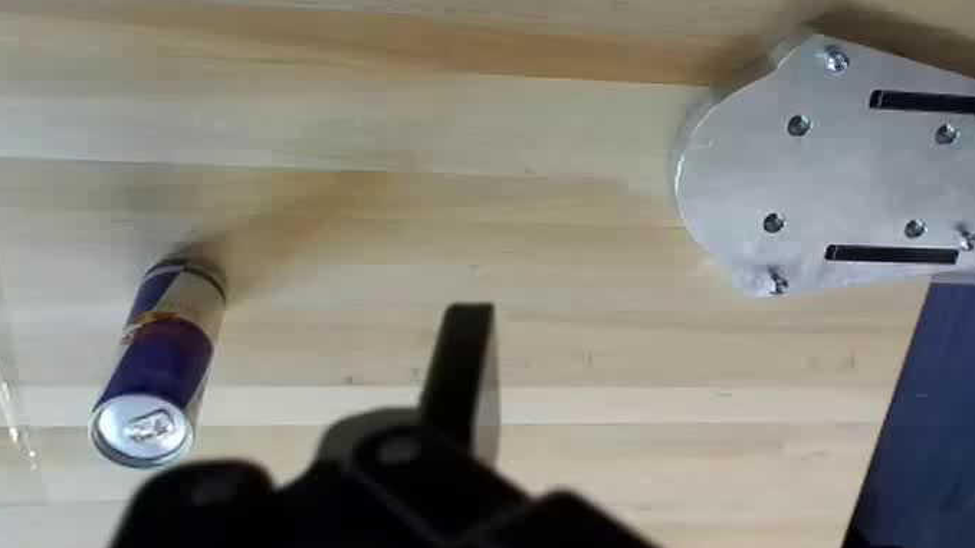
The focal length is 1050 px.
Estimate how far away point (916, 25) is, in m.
0.64
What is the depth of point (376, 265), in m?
0.66
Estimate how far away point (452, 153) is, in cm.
63.0
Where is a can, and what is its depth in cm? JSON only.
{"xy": [145, 407], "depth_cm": 54.6}
